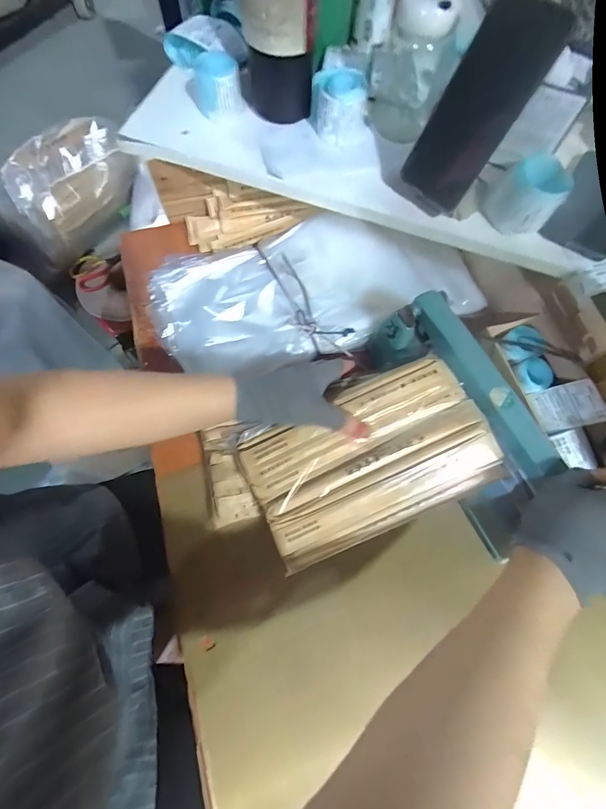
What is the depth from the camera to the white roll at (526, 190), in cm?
41.0
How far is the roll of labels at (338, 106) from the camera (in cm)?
45.7
